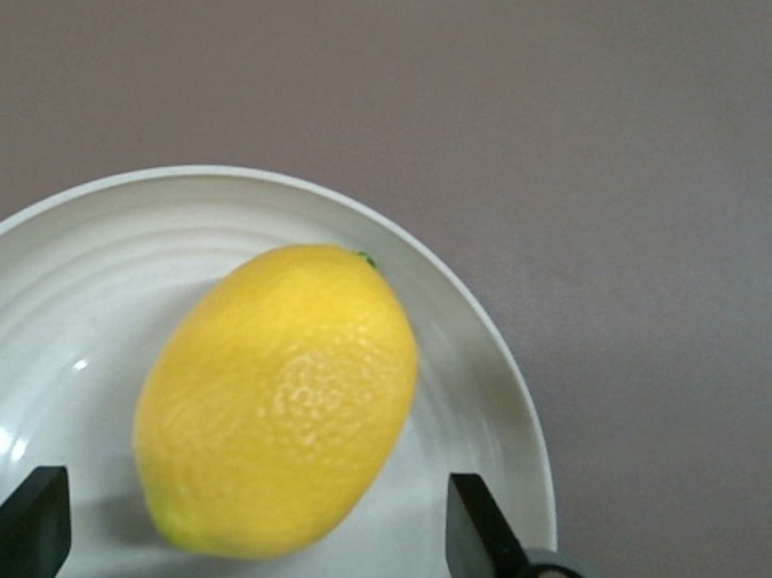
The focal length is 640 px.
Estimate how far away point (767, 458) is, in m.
0.249
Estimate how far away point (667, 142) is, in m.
0.270
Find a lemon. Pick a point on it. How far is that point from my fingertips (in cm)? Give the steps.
Where the fingertips would meet: at (259, 503), depth: about 16.4 cm
Lemon: at (278, 395), depth: about 13.3 cm
Ahead = object depth - fingertip depth = 13.3 - 16.4 = -3.1 cm
Right of the fingertips: about 0.6 cm
Down from the fingertips: about -3.4 cm
Distance = sqrt(ahead^2 + right^2 + down^2) = sqrt((-3.1)^2 + 0.6^2 + (-3.4)^2) = 4.6 cm
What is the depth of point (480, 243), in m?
0.233
